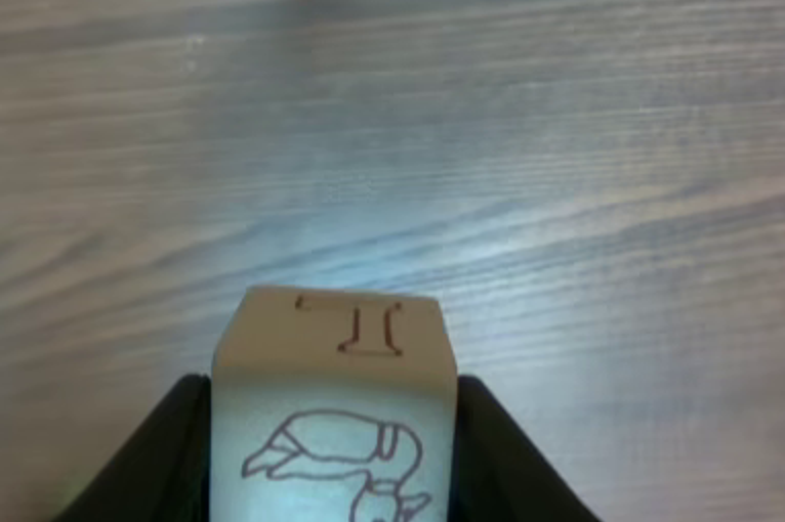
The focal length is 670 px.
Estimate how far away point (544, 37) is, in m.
0.25
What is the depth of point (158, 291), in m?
0.30
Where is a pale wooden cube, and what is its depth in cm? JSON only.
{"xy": [333, 369], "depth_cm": 8.1}
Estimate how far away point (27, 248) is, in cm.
30.1
